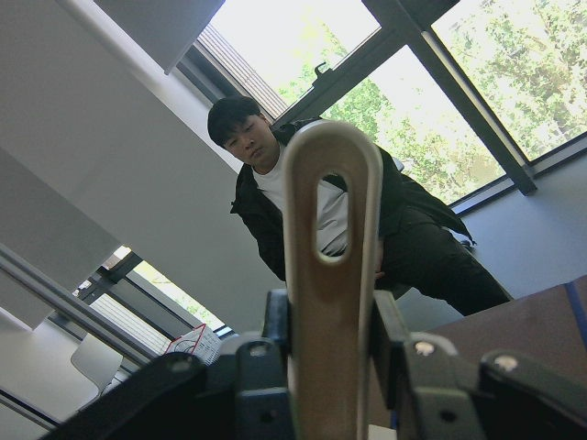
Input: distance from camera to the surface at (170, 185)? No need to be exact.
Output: 2.0 metres
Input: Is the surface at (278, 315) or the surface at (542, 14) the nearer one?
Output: the surface at (278, 315)
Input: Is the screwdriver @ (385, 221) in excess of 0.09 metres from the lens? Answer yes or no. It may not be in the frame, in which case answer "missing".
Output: missing
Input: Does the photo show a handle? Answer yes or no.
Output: yes
